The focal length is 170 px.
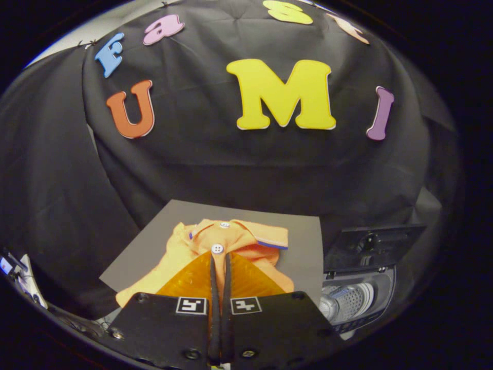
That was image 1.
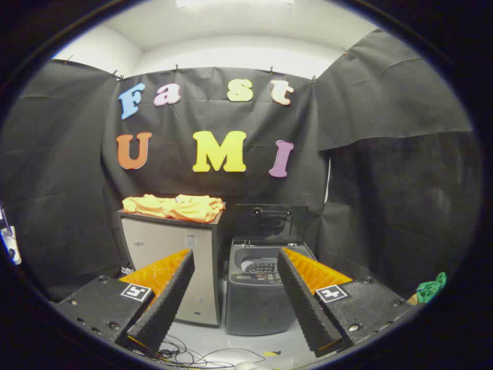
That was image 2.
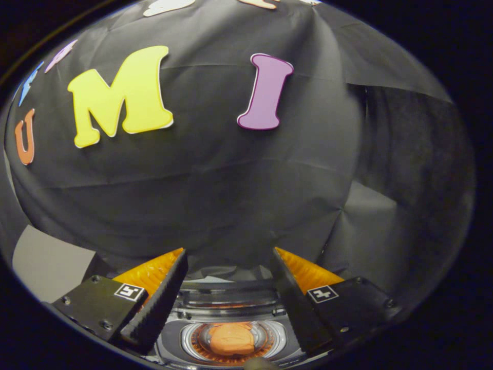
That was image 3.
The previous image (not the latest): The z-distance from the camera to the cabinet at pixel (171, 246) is 0.494 m.
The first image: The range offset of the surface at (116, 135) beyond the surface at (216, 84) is 0.125 m.
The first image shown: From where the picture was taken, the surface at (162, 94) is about 0.500 m away.
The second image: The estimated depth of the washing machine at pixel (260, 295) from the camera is 0.516 m.
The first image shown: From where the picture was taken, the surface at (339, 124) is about 0.516 m away.
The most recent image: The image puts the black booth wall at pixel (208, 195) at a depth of 0.550 m.
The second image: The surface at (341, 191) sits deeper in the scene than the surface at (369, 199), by 0.247 m.
